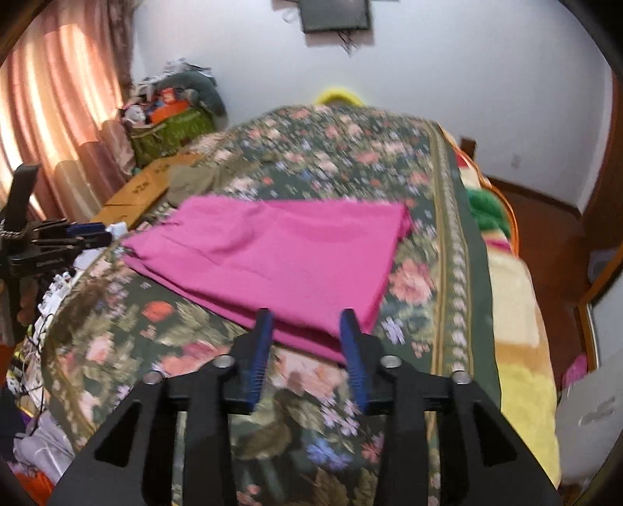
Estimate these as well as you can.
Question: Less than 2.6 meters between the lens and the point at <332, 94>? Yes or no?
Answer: Yes

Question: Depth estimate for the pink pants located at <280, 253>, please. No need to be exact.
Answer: 0.29 meters

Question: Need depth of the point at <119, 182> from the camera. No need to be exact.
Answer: 1.36 meters

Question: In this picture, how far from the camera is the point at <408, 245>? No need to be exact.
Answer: 0.28 meters

